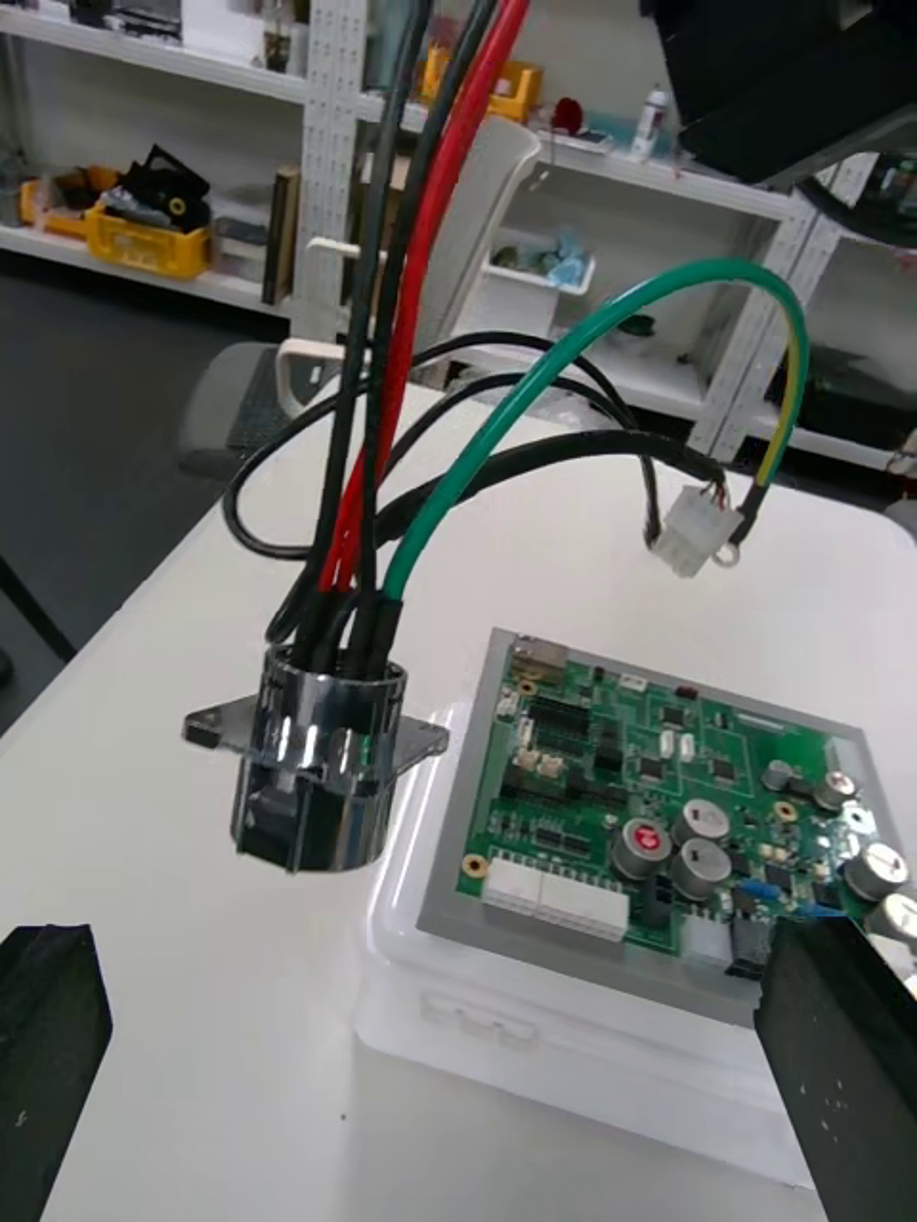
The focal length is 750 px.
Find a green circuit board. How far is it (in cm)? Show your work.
Location: (564, 760)
Edge pixels: (484, 763), (842, 866)
Apparent size = sqrt((842 - 484)**2 + (866 - 763)**2) = 373 px
Actual size ~ 15.3 cm
Depth = focal length * actual size / apparent size = 750 * 15.3 / 373 = 30.8 cm
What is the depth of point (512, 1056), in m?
0.311
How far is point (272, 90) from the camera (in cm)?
228.9
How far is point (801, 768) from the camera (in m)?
0.345
